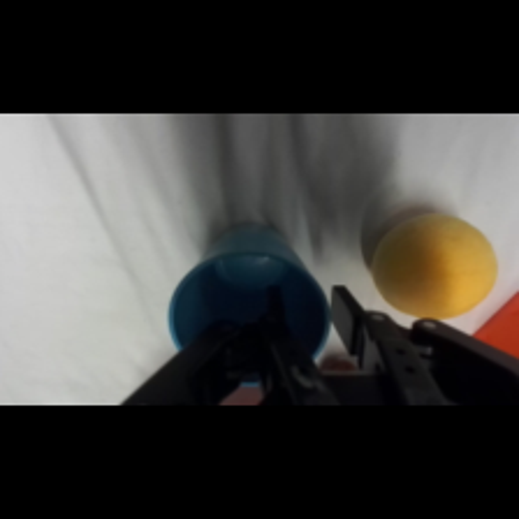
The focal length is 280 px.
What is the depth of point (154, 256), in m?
0.21
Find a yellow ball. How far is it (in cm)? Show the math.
Pixel: (432, 265)
Endpoints: (395, 306), (473, 228)
Size in pixels = √((473 − 395)² + (306 − 228)²) = 110 px
True size ≈ 6.1 cm
Distance from the camera = focal length × true size / size in pixels = 280 × 6.1 / 110 = 15.5 cm
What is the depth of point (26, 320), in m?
0.23
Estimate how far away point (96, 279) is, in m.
0.22
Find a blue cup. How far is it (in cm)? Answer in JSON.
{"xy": [232, 279], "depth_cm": 20.0}
